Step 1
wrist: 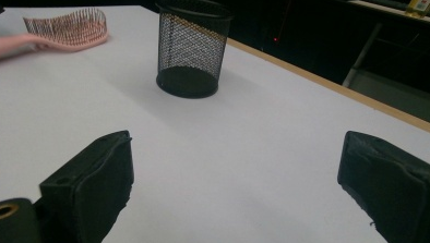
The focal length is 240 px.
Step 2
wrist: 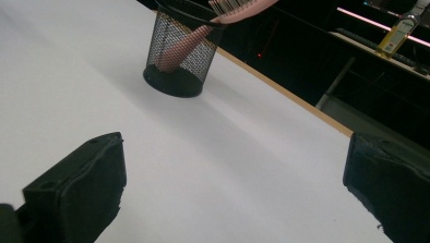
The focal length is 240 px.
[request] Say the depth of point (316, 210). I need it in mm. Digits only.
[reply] 222
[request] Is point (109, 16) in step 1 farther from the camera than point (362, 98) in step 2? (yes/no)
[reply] No
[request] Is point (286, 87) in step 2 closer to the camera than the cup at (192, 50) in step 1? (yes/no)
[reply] No
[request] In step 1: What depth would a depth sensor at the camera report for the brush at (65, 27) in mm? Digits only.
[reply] 365
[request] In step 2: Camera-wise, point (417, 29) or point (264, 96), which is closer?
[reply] point (264, 96)
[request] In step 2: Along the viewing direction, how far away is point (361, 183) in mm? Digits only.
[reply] 80
